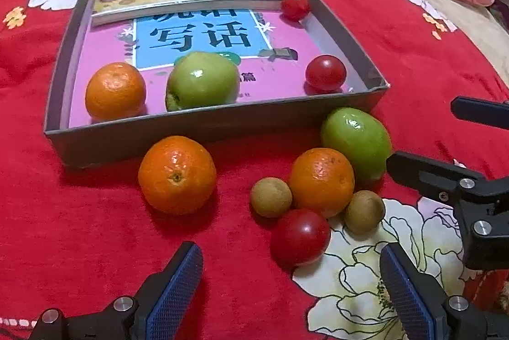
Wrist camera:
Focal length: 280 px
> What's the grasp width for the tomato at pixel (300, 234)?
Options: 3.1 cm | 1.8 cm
3.1 cm
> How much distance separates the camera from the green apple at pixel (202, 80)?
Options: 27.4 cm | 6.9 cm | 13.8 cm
13.8 cm
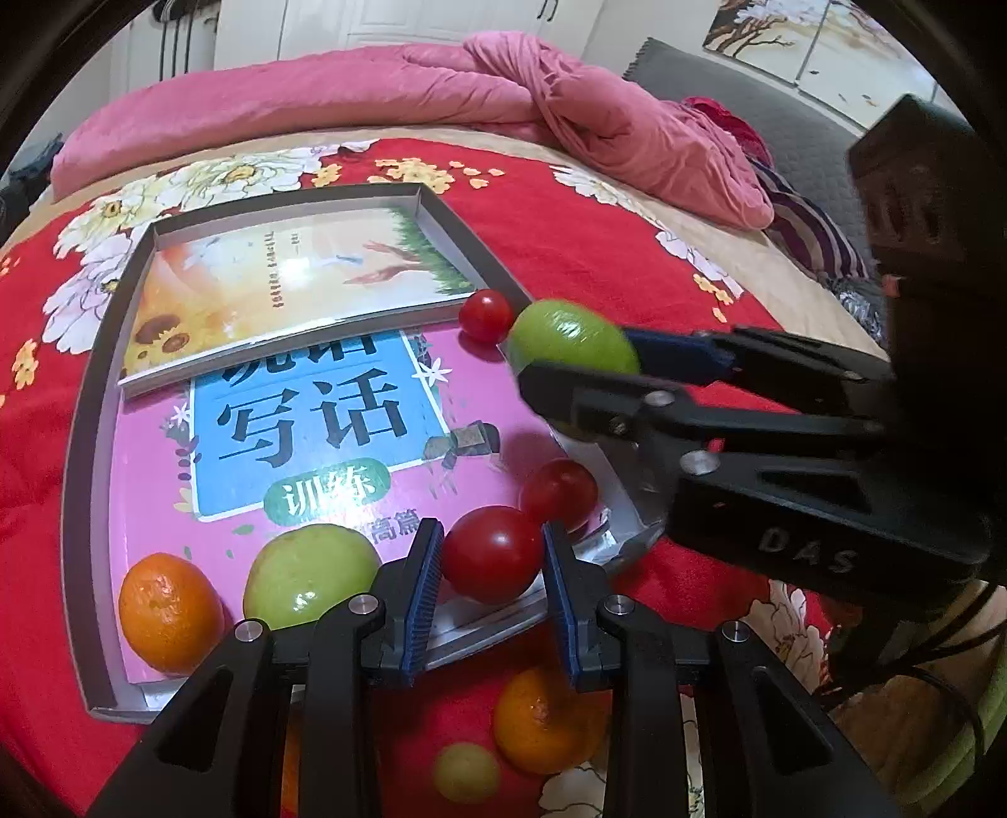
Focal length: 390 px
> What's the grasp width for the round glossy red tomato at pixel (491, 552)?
2.8 cm
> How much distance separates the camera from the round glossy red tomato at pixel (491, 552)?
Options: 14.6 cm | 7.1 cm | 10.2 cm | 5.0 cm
10.2 cm
